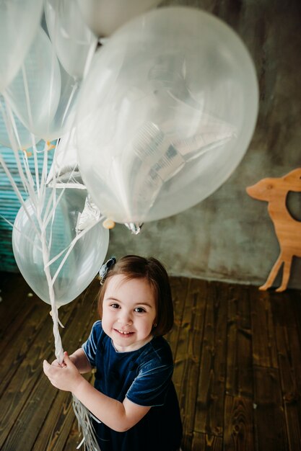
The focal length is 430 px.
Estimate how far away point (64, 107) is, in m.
1.021
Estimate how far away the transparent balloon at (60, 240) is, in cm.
118.1
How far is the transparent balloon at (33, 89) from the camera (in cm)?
96.0
